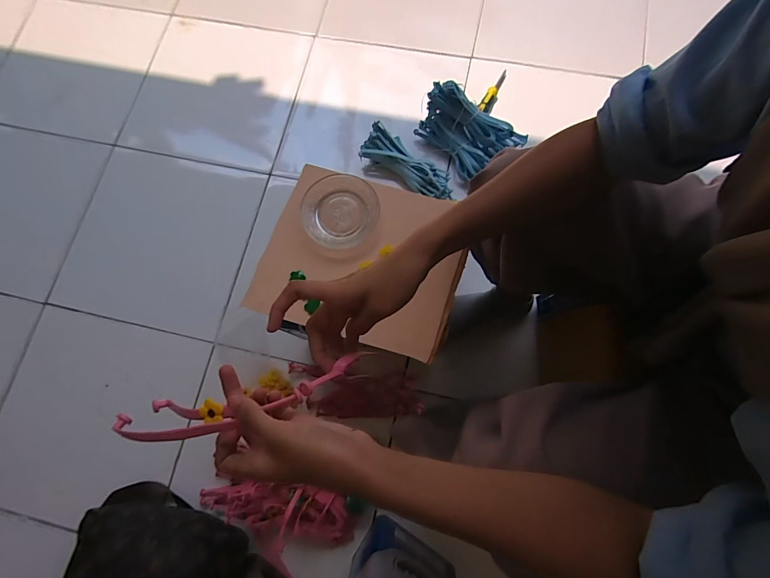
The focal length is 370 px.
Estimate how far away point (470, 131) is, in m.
0.73
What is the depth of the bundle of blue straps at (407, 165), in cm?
79.0
